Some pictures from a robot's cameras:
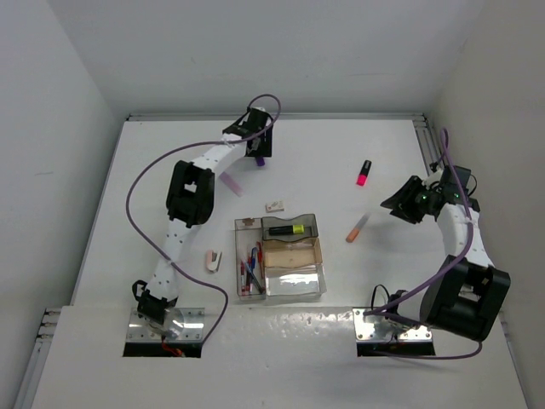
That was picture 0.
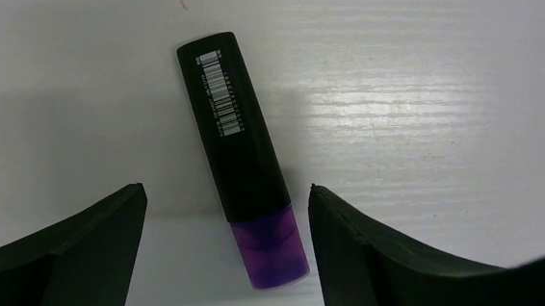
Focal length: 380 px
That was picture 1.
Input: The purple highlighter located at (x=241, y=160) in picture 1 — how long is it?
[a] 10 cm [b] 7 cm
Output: a
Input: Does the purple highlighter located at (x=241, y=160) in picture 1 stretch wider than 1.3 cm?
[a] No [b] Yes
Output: b
